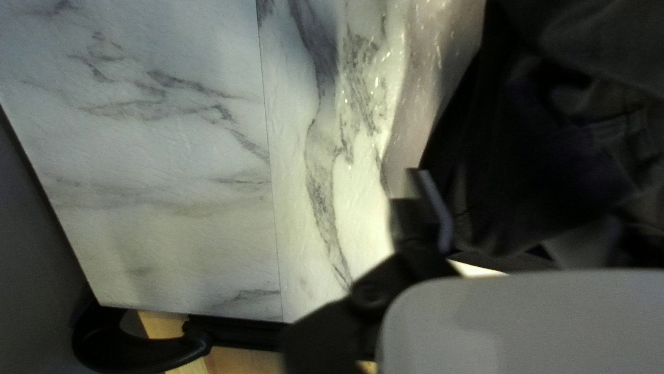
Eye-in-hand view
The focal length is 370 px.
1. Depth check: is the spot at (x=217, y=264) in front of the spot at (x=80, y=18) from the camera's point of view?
Nope
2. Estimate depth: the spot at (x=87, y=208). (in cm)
25.7 centimeters
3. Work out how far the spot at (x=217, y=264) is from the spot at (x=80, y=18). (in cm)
17.2 centimeters
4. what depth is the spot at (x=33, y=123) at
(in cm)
22.1 centimeters
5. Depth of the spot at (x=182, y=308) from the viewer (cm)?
31.4 centimeters
